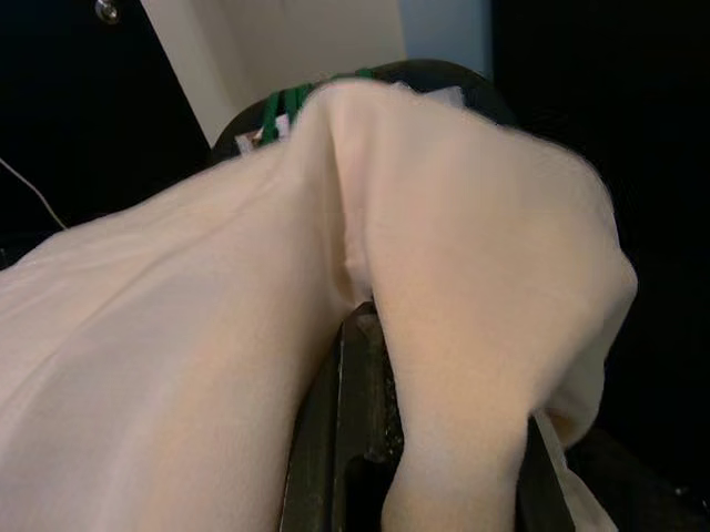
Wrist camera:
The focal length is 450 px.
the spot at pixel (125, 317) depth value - 3 in
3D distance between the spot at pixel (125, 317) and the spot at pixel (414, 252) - 2 in
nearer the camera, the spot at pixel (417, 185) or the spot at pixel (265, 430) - the spot at pixel (265, 430)
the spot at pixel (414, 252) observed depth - 3 in
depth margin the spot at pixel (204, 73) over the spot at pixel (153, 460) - 36 in
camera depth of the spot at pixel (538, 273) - 3 in
